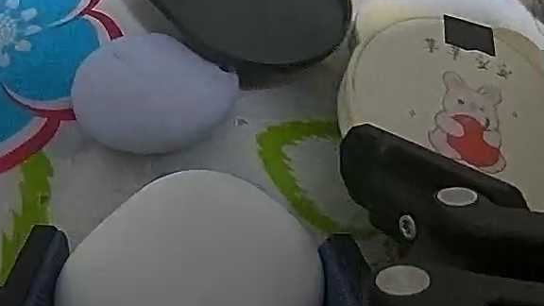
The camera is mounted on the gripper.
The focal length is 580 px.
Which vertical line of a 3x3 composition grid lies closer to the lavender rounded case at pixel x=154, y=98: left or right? left
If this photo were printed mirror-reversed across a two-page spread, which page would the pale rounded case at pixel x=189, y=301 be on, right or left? right
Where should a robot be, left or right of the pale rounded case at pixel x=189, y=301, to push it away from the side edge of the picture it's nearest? left
